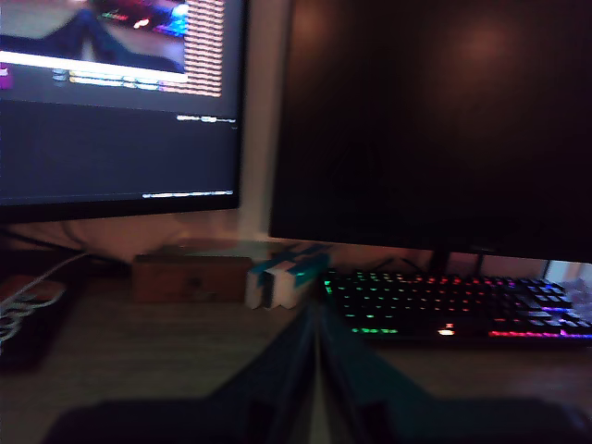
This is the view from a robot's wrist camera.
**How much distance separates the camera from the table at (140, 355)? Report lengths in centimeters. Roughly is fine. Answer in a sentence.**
From where the picture was taken, the table at (140, 355) is about 43 cm away.

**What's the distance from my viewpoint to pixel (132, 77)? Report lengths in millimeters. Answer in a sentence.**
The camera is separated from pixel (132, 77) by 394 mm.

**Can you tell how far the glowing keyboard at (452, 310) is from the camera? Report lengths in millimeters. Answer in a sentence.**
The z-distance from the camera to the glowing keyboard at (452, 310) is 522 mm.

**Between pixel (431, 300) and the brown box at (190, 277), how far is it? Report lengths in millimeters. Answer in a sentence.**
The Euclidean distance from the brown box at (190, 277) to pixel (431, 300) measures 308 mm.

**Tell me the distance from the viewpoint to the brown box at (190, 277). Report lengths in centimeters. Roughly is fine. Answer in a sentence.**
Looking through the camera, the brown box at (190, 277) is about 53 cm away.

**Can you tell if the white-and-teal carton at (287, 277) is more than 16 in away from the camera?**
Yes

